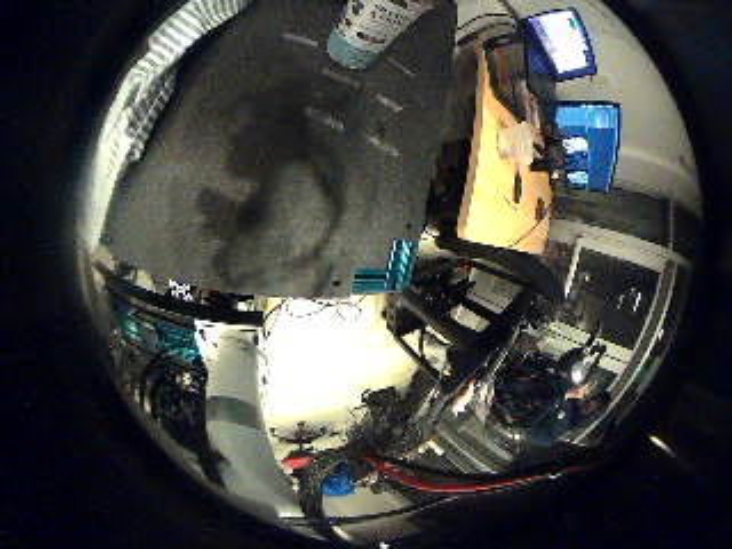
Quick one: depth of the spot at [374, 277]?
26.2 centimeters
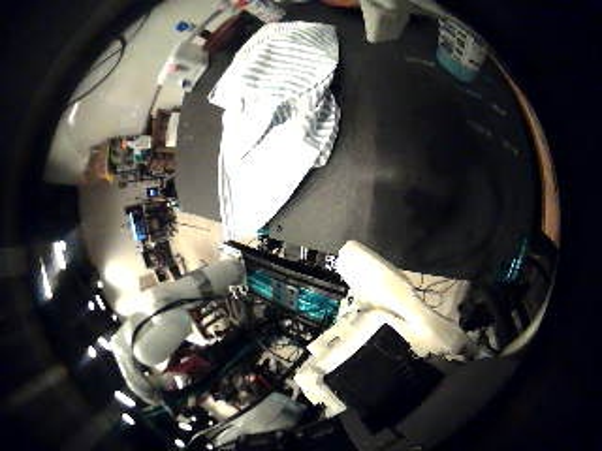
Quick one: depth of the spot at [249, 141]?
22.4 centimeters
